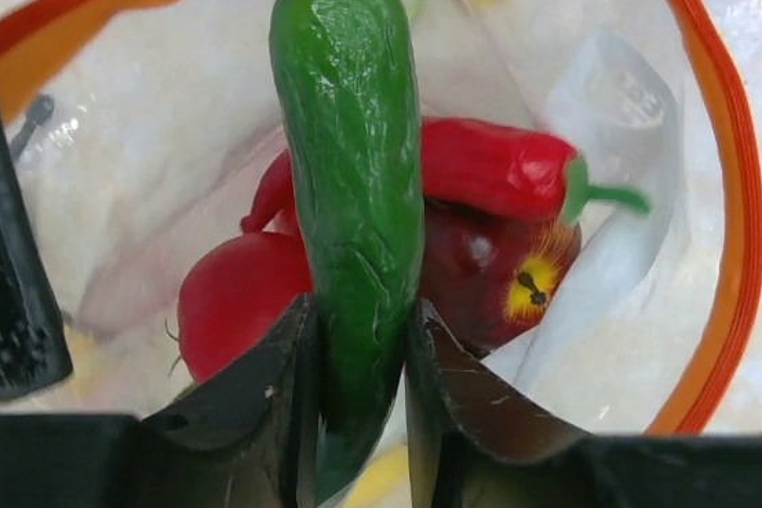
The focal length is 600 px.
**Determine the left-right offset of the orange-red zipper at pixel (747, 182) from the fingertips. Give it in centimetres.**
right: 18.6

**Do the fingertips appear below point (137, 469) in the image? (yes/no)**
No.

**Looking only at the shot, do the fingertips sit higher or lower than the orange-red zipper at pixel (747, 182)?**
Lower.

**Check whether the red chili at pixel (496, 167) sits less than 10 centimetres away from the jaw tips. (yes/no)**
Yes.

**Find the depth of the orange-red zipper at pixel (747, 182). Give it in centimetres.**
28.5

